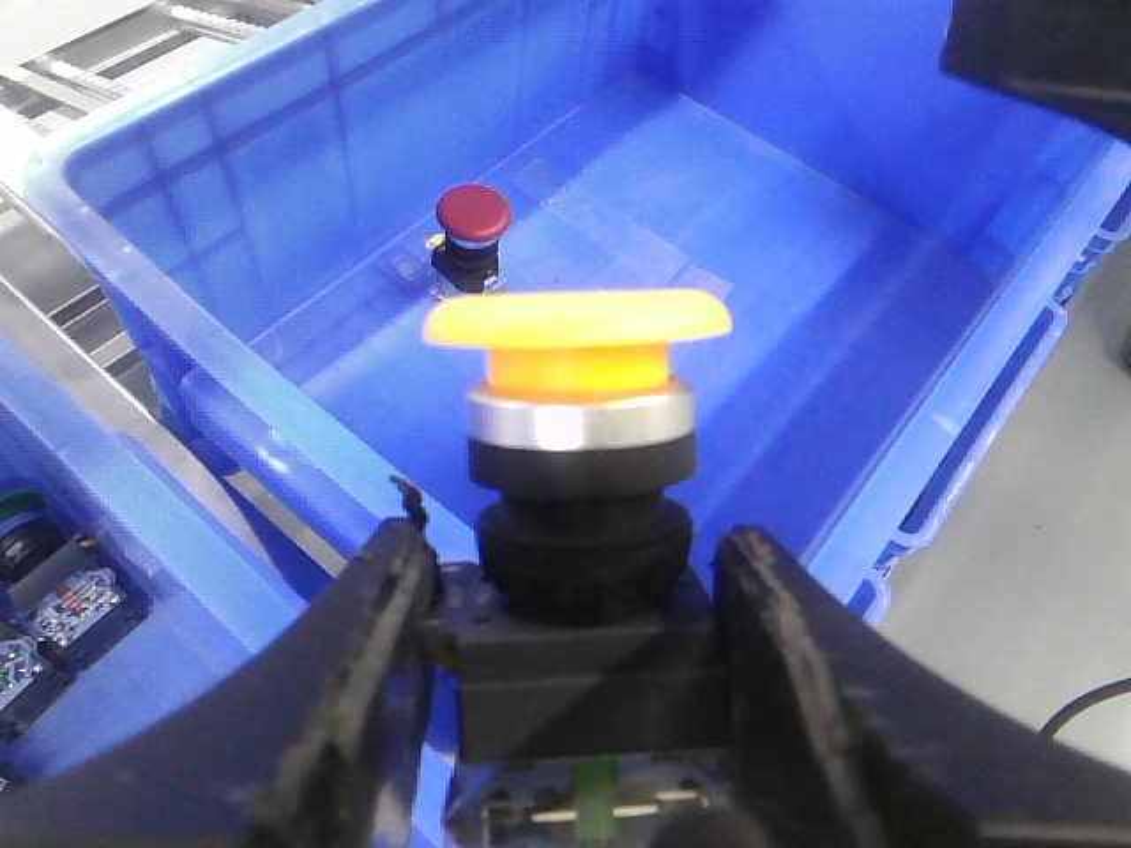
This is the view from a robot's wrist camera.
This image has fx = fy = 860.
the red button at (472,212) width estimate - 4 cm
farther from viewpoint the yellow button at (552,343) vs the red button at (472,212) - the red button
